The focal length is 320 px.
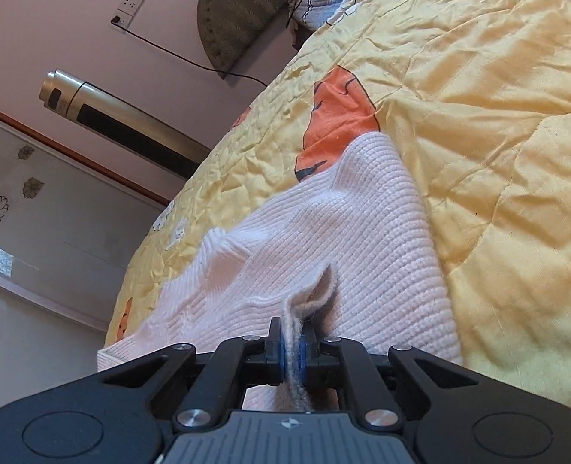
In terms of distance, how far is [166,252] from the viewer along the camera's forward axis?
1.689 ft

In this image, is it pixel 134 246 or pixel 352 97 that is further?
pixel 134 246

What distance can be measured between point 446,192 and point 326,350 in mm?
98

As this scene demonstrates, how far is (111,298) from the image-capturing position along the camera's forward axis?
43.11 inches

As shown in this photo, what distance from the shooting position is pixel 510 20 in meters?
0.14

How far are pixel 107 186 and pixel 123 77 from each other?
1.819 ft

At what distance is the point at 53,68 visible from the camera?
3.341 ft

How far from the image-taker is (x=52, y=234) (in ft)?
3.45

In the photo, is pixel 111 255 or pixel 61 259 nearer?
pixel 61 259

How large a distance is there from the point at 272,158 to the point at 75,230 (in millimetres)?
1188

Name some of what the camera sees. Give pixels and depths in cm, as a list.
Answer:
- yellow quilted bed (529, 156): 10.8 cm

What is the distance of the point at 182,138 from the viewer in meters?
0.94

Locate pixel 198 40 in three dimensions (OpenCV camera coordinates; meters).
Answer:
(-0.341, -0.759, 1.068)

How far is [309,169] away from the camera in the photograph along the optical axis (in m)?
0.26

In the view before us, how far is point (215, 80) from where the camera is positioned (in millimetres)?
1191

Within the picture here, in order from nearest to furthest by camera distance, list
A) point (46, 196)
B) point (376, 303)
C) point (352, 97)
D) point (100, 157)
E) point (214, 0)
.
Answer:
point (376, 303) < point (352, 97) < point (214, 0) < point (46, 196) < point (100, 157)

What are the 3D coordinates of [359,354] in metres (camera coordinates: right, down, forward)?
(0.021, 0.035, 0.086)

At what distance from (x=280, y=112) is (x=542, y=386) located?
0.40m
